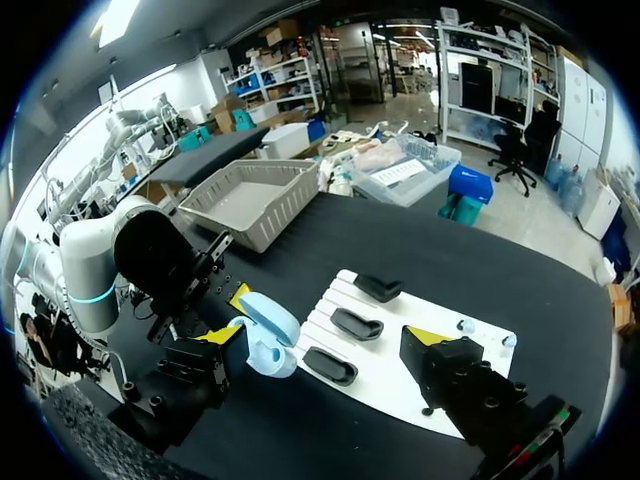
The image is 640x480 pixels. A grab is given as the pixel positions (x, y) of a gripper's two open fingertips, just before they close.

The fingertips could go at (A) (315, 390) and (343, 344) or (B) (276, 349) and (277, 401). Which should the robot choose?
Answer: A

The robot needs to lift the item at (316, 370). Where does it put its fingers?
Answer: [[321, 385], [343, 351]]

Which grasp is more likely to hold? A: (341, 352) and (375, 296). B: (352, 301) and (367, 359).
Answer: B

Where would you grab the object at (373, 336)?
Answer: [[347, 345], [364, 314]]

